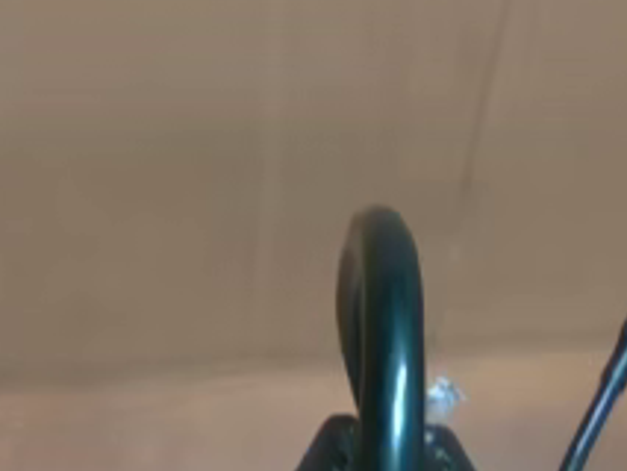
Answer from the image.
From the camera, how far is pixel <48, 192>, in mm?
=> About 631 mm from the camera.
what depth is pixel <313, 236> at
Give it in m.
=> That's 0.685 m.
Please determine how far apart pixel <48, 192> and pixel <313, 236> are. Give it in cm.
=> About 18.0 cm apart.
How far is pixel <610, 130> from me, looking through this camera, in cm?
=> 63.7 cm.
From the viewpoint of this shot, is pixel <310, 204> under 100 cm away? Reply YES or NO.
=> YES
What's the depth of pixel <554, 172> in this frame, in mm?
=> 661 mm from the camera.
